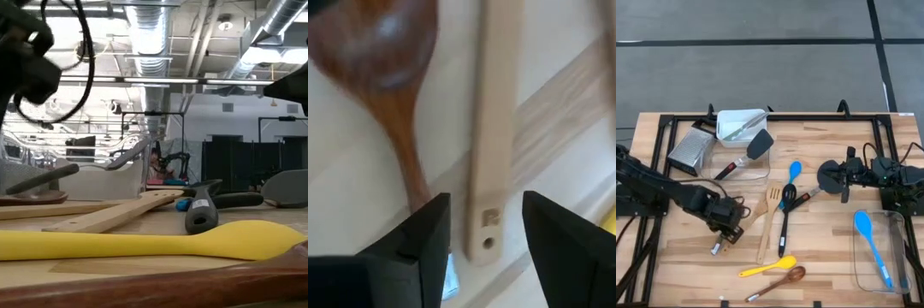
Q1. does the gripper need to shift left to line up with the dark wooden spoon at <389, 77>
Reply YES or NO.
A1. YES

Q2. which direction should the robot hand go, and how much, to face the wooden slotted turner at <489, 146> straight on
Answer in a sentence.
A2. In the plane normal to the approach direction, the tool must move to align with the wooden slotted turner at <489, 146> by 0.2 inches right and 0.3 inches up.

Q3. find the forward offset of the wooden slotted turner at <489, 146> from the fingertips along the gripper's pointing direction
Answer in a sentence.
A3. The along-axis distance from the fingertips to the wooden slotted turner at <489, 146> works out to 2.1 inches.

